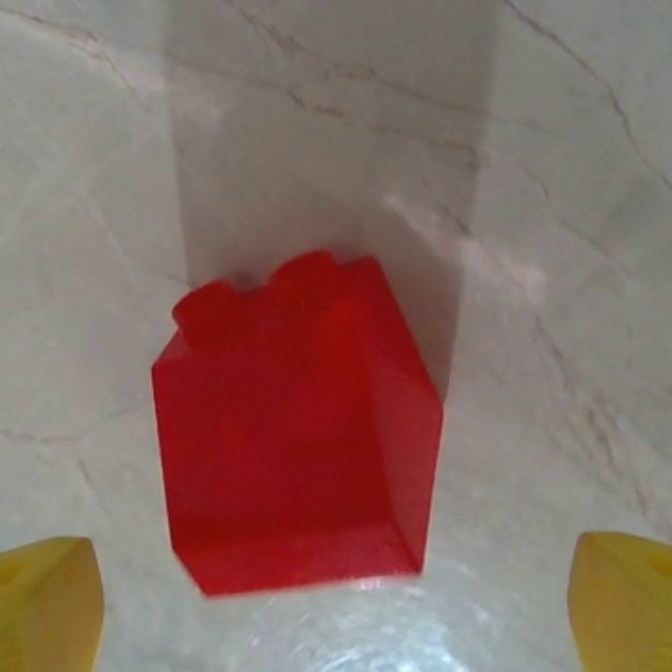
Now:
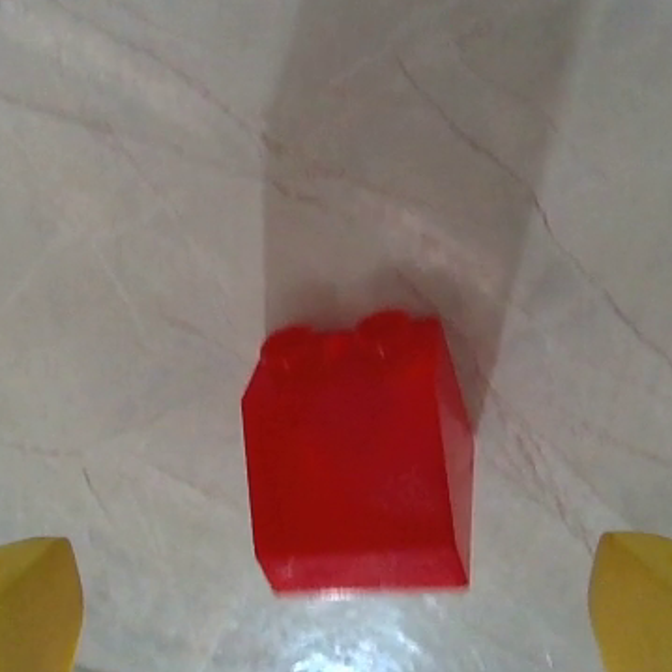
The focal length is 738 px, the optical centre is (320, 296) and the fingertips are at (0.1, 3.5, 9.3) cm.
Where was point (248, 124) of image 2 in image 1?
[254, 17]
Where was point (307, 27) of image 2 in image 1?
out of view
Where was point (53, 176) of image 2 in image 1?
[29, 99]
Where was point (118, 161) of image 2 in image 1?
[103, 76]
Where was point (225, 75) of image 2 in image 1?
out of view
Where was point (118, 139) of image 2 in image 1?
[102, 47]
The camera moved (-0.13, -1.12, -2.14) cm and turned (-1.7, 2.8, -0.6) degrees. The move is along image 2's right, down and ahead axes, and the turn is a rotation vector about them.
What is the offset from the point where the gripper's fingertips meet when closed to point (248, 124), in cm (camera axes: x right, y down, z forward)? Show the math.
In image 1: (254, 17)
Lens distortion: small
With the camera's turn undone = (254, 17) rotated by (1.7, -2.8, 0.6) degrees = (220, -11)
Disparity in y = -11 - 124 = -135 px
Pixels from centre = -11 - 296 = -307 px
Depth = (focal length * move down - pixels from centre * move ahead) / disparity = (738 * (-1.12) - (-307) * (-2.14)) / (-135) = (-826.56 - 656.98) / (-135) = -1483.54 / (-135) = 11.0 cm
Right of the camera = (x - centre x) * depth / focal length = (248 - 320) * 11.0 / 738 = -1.1 cm
Down from the camera = (y - centre y) * depth / focal length = (124 - 296) * 11.0 / 738 = -2.6 cm
From the fingertips = (right, down, depth) - fingertips = (-1.1, -2.6, 11.0) - (0.1, 3.5, 9.3) = (-1.2, -6.1, 1.7) cm
Between the fingers? no
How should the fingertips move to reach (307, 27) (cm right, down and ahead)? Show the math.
In image 1: out of view, so can't triangulate
Depth by eye ~ 10.0 cm
Right of the camera = (x - centre x) * depth / focal length = (307 - 320) * 10.0 / 738 = -0.2 cm
Down from the camera = (y - centre y) * depth / focal length = (27 - 296) * 10.0 / 738 = -3.6 cm
From the fingertips = (right, down, depth) - fingertips = (-0.2, -3.6, 10.0) - (0.1, 3.5, 9.3) = (-0.3, -7.1, 0.7) cm
Between the fingers? no
